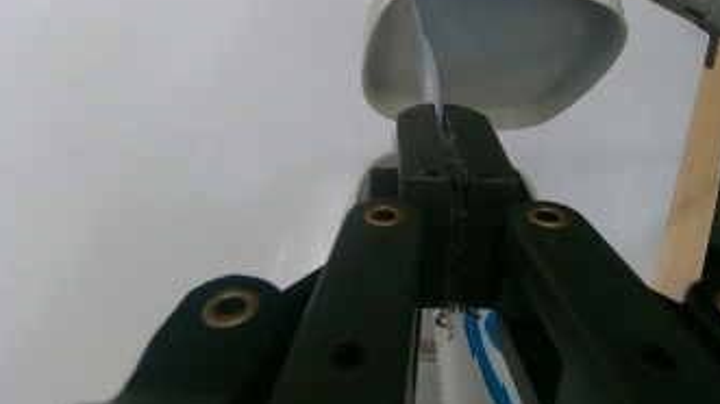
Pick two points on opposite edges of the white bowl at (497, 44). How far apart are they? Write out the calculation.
Actual span: about 7.3 cm
Opposite edges: (367, 25), (623, 49)
Span in pixels = sqrt((623 - 367)^2 + (49 - 25)^2) = 257 px
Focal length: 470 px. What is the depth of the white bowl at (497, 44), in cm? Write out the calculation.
Depth = focal length * actual span / span in pixels = 470 * 7.3 / 257 = 13.4 cm
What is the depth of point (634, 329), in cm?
5.5
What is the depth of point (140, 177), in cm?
25.5
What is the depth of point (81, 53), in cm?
27.3
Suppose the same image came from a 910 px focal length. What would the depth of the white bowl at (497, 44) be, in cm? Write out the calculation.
Depth = focal length * actual span / span in pixels = 910 * 7.3 / 257 = 25.8 cm
